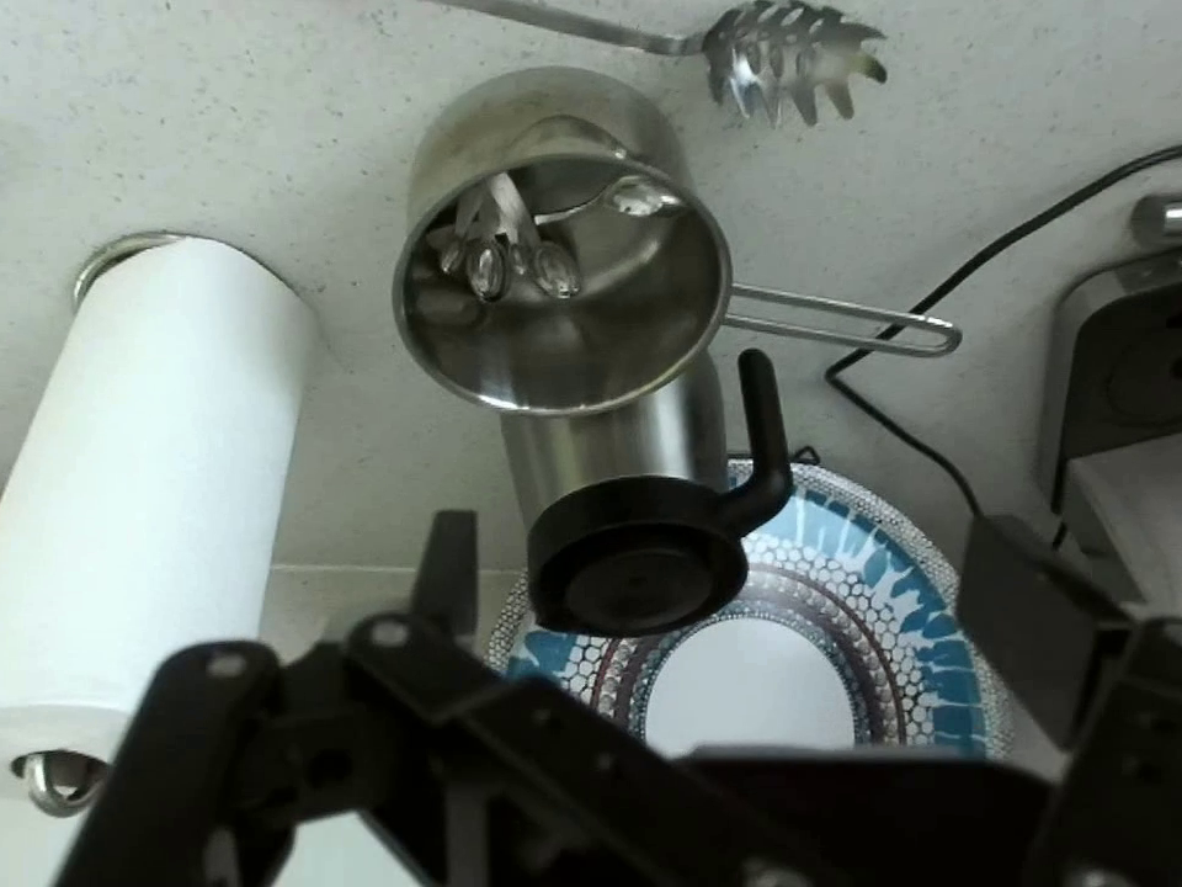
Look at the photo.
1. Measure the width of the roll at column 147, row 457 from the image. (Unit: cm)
13.3 cm
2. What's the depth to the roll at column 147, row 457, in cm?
43.8 cm
